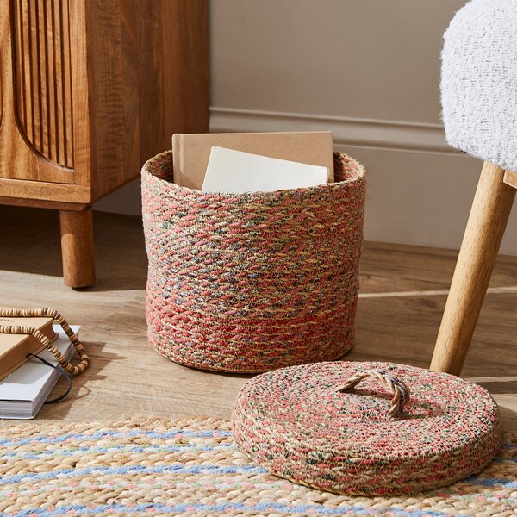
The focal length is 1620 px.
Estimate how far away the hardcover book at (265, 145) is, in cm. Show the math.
Edges: (173, 162), (333, 157)
Physical span ≈ 21.1 cm
Apparent span = √((333 - 173)² + (162 - 157)²) = 160 px
Distance from the camera = focal length · physical span / apparent span = 1620 · 21.1 / 160 = 213.6 cm
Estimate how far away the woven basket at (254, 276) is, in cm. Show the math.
Edges: (144, 246), (362, 246)
Physical span ≈ 26.6 cm
Apparent span = 362 - 144 = 218 px
Distance from the camera = focal length · physical span / apparent span = 1620 · 26.6 / 218 = 197.7 cm
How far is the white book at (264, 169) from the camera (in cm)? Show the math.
Edges: (207, 160), (327, 183)
Physical span ≈ 15.7 cm
Apparent span = √((327 - 207)² + (183 - 160)²) = 122 px
Distance from the camera = focal length · physical span / apparent span = 1620 · 15.7 / 122 = 208.5 cm
